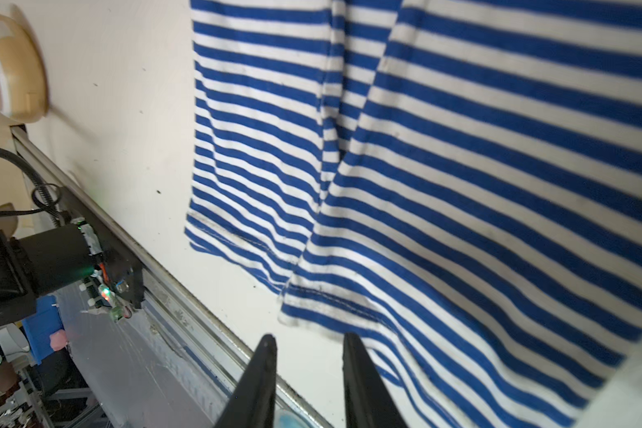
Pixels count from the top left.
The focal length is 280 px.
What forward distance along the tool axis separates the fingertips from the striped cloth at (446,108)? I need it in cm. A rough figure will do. Roughly 3 cm.
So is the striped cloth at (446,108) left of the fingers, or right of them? Right.
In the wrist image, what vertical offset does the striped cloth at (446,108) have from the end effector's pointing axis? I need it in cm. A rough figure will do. 7 cm up.
